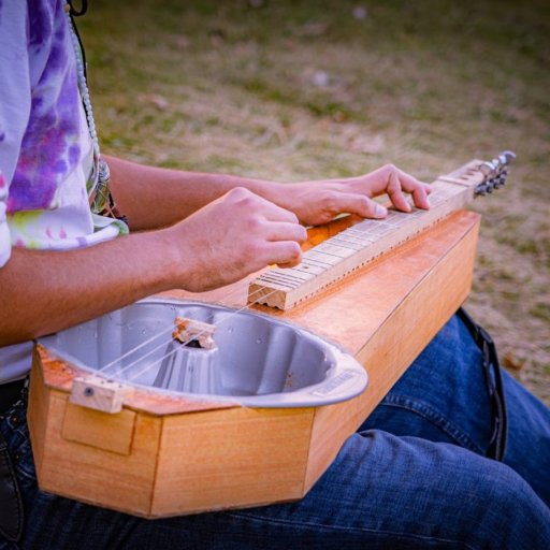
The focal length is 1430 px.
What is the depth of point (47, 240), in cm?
104.3
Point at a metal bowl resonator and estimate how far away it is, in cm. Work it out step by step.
Position in the image: (219, 368)
Opposite edges: (42, 339), (364, 375)
Apparent size = sqrt((364 - 42)**2 + (375 - 339)**2) = 324 px
Real size ~ 25.0 cm
Depth = focal length * real size / apparent size = 1430 * 25.0 / 324 = 110.3 cm
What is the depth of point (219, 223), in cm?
108.1
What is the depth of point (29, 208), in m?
1.036
